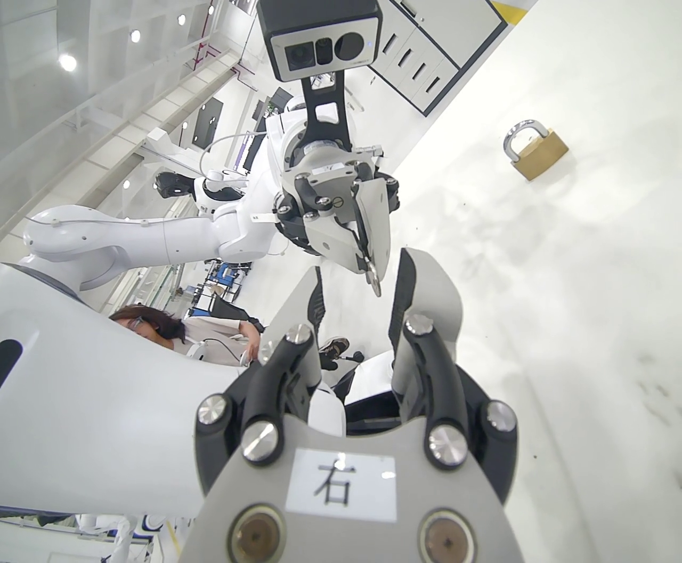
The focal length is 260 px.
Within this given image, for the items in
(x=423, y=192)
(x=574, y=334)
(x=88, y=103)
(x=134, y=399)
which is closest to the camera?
(x=574, y=334)

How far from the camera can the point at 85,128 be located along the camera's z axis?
3086mm

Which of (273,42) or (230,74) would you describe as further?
(230,74)

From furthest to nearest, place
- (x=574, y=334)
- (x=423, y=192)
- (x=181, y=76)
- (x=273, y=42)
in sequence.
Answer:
(x=181, y=76)
(x=423, y=192)
(x=574, y=334)
(x=273, y=42)

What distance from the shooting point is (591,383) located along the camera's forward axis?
0.162m

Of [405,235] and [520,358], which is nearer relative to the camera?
[520,358]

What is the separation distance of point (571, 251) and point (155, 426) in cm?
49.2

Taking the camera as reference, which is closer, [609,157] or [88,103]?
[609,157]

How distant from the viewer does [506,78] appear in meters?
0.344

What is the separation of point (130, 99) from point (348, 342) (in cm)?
499.1

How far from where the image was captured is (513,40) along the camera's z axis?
353 millimetres

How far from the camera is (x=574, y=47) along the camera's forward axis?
0.849 ft

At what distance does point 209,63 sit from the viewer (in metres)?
4.646

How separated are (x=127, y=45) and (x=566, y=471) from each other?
5.340m

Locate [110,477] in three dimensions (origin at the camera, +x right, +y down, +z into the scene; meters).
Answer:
(-0.282, 0.252, 0.270)

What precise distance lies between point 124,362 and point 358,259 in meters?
0.381

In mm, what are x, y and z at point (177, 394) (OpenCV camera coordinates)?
(-232, 176, 341)

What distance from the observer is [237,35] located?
4527 millimetres

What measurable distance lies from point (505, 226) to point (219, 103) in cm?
613.5

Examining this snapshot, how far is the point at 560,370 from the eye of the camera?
18.1 centimetres

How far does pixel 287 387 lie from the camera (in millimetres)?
74

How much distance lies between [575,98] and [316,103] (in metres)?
0.267

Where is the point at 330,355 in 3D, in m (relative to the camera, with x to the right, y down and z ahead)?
(-0.075, 0.512, 1.512)
